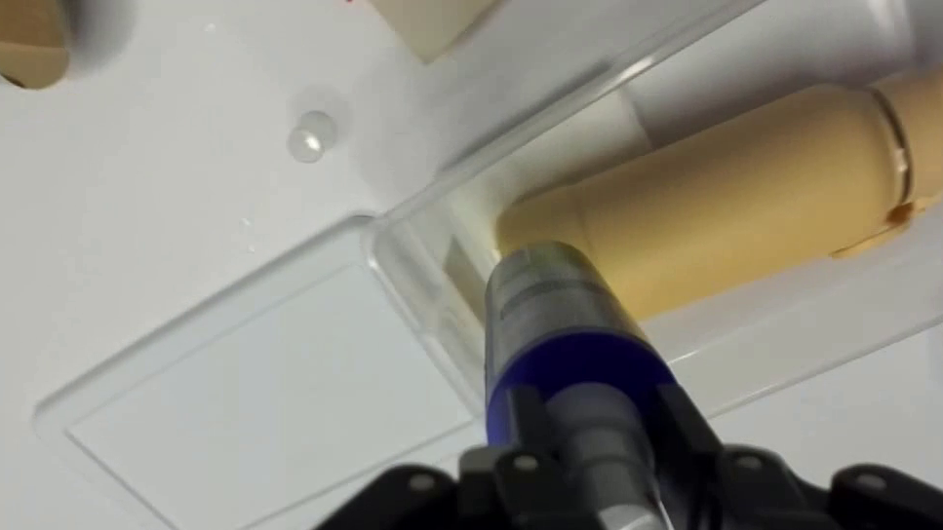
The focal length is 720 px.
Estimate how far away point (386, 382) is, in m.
0.53
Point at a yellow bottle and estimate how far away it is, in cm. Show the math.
Pixel: (797, 183)
Opposite edges: (723, 124), (781, 269)
Size in the image = √((781 - 723)² + (269 - 124)²) = 156 px
True size ≈ 8.4 cm
Distance = focal length · true size / size in the image = 720 · 8.4 / 156 = 38.8 cm
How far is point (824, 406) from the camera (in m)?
0.54
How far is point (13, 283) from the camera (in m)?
0.50
